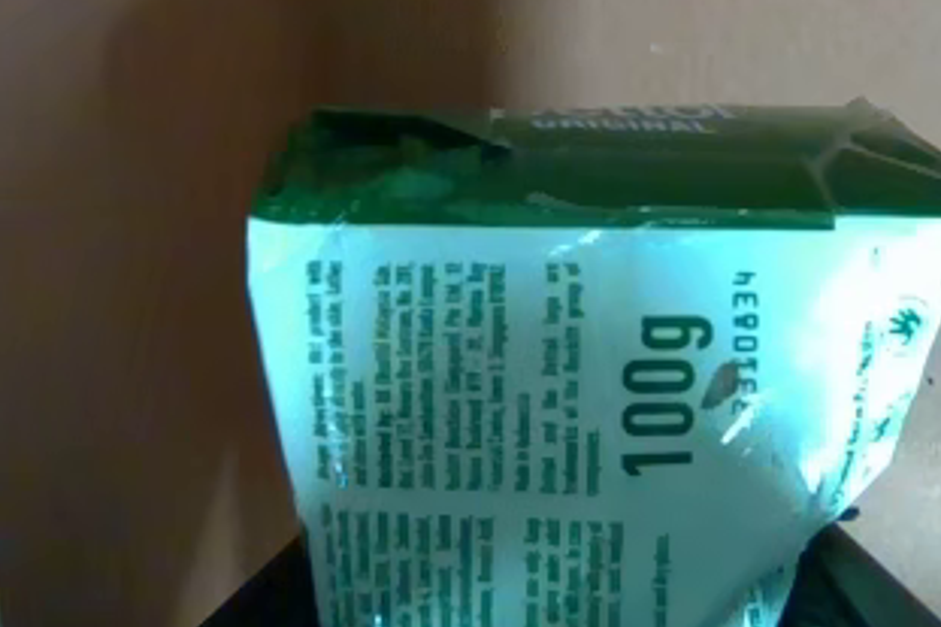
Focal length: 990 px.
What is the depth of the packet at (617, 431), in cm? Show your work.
Actual span ≈ 4.4 cm
Endpoints: (282, 437), (899, 426)
Span in the image = √((899 − 282)² + (437 − 426)²) = 617 px
Distance from the camera = focal length × actual span ÷ span in the image = 990 × 4.4 ÷ 617 = 7.1 cm
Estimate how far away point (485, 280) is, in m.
0.066
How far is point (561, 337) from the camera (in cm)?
6.7
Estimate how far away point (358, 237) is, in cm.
6.4
